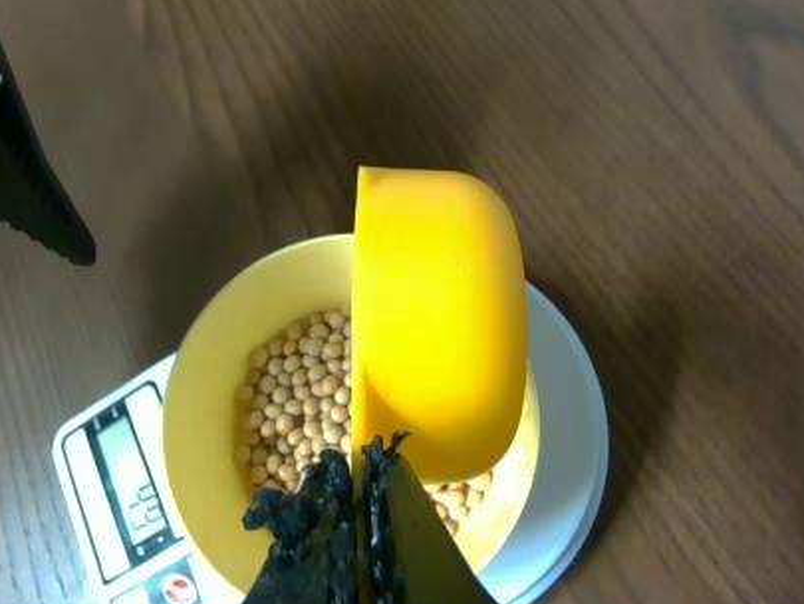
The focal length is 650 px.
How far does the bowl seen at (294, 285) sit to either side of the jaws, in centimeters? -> Maybe 1.7 centimeters to the left.
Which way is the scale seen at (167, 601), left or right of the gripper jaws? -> For the scale seen at (167, 601), it's left.
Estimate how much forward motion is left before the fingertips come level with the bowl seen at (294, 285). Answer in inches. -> Looks like 5.3 inches.
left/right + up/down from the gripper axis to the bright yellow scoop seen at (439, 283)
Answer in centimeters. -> Move the gripper 1.8 centimeters to the right and 2.3 centimeters up.
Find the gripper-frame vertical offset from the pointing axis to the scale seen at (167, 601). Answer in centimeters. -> For the arm to point straight at the scale seen at (167, 601), its up/down shift in the end effector's frame is 14.8 centimeters down.
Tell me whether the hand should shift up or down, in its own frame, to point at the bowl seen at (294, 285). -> For pointing at the bowl seen at (294, 285), the required vertical shift in the gripper's own frame is down.
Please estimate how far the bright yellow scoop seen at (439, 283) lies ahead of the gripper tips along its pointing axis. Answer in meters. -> 0.033 meters.
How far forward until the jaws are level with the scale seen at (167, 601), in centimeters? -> The scale seen at (167, 601): 10.6 centimeters.
